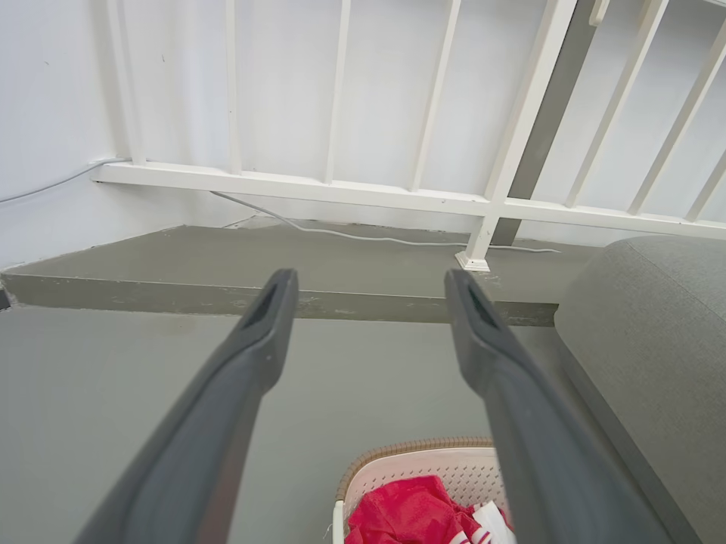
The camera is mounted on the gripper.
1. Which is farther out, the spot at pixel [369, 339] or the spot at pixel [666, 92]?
The spot at pixel [666, 92]
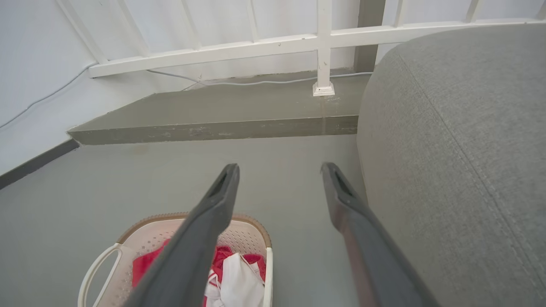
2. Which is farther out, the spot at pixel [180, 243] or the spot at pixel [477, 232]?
The spot at pixel [477, 232]
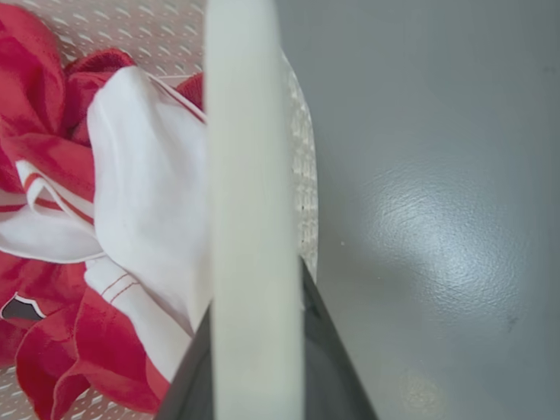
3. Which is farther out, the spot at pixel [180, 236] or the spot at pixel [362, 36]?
The spot at pixel [362, 36]
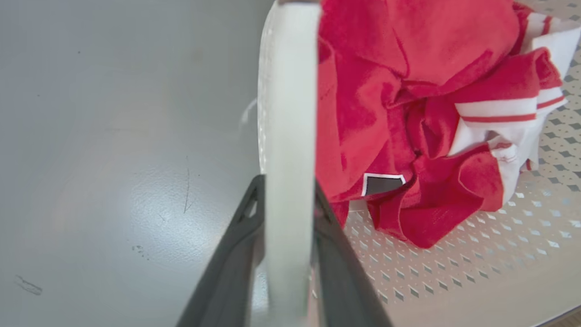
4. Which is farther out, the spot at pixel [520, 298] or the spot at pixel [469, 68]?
The spot at pixel [520, 298]
